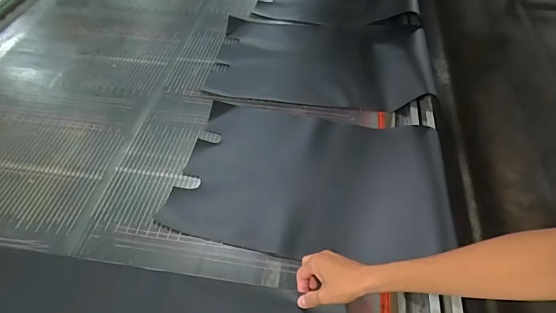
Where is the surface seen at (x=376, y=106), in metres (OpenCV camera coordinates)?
(0.262, -0.133, 1.038)

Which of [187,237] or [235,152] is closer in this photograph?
[187,237]

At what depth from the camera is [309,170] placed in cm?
76.0

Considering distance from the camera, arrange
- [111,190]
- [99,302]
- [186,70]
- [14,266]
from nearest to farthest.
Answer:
[99,302] → [14,266] → [111,190] → [186,70]

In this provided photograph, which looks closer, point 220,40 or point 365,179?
point 365,179

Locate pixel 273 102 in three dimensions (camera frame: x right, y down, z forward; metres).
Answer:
(-0.012, -0.126, 0.921)

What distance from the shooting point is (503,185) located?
171.0cm

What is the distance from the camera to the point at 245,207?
719 millimetres

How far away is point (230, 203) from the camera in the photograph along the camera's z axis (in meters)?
0.728

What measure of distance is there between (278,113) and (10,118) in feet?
2.055

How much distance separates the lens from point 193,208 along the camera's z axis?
735 millimetres

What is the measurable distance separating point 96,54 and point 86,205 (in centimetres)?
49.3

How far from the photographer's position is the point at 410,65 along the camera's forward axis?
998mm

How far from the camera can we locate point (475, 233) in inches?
62.07

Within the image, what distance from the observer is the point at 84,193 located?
0.766 metres

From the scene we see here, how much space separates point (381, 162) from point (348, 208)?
0.136 m

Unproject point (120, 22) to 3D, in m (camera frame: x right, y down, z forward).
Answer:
(-0.458, -0.387, 1.134)

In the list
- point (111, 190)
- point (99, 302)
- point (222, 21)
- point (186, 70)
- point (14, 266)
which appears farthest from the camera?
point (222, 21)

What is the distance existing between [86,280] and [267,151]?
0.395 m

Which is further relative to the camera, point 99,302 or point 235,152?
point 235,152

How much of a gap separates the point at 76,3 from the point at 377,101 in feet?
3.288

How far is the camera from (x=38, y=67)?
1.051 meters

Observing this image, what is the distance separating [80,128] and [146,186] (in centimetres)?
24.2
